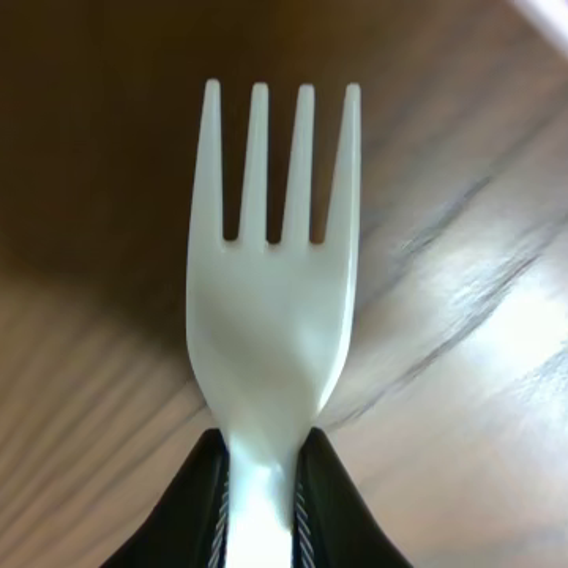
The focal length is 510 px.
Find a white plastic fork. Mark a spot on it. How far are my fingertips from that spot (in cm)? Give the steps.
Where the fingertips would meet: pixel (256, 470), depth: about 9.5 cm
White plastic fork: pixel (270, 291), depth: about 8.4 cm
Ahead = object depth - fingertip depth = 8.4 - 9.5 = -1.1 cm
Right of the fingertips: about 0.2 cm
Down from the fingertips: about -3.3 cm
Total distance = sqrt(ahead^2 + right^2 + down^2) = sqrt((-1.1)^2 + 0.2^2 + (-3.3)^2) = 3.5 cm
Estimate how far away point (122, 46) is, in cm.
7.4
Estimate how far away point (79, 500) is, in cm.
12.7
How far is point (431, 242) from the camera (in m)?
0.085
